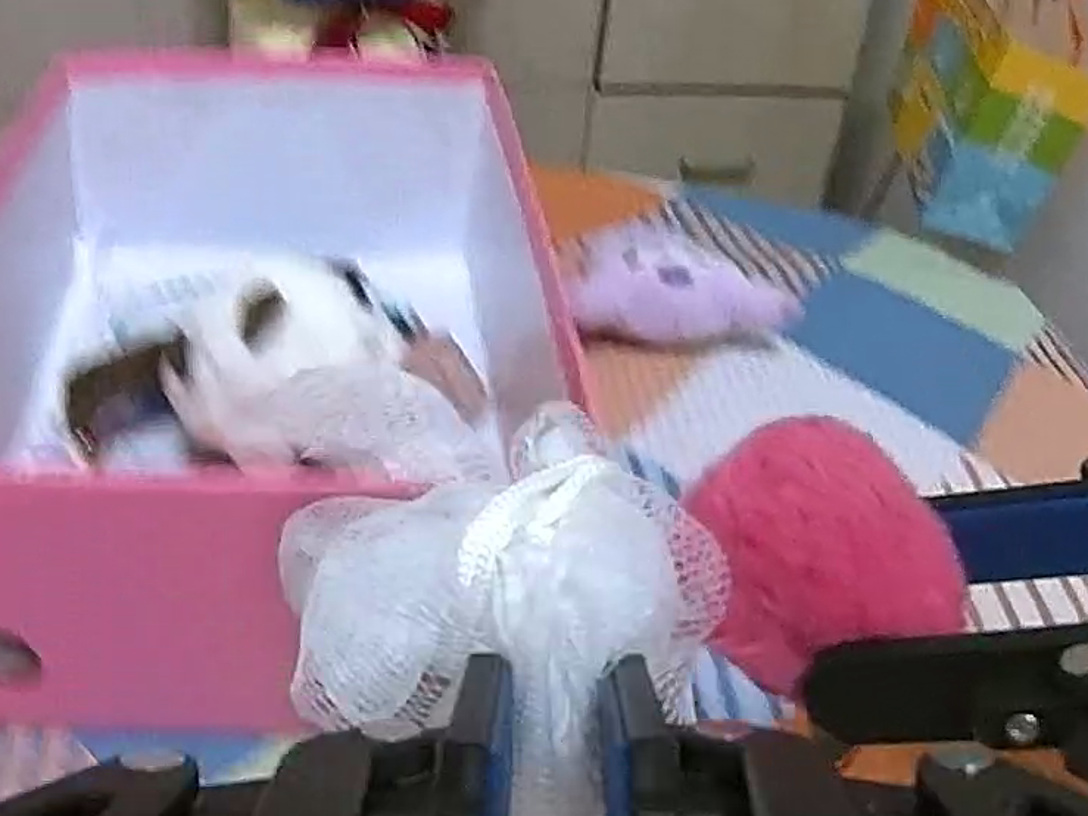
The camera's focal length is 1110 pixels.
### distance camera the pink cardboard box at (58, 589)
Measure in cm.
That's 27.9 centimeters.

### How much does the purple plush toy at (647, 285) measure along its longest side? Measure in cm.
Around 10.6 centimeters, longest side.

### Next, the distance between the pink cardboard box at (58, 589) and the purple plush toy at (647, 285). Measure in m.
~0.307 meters

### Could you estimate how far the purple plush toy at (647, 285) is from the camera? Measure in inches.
It's roughly 19.8 inches from the lens.

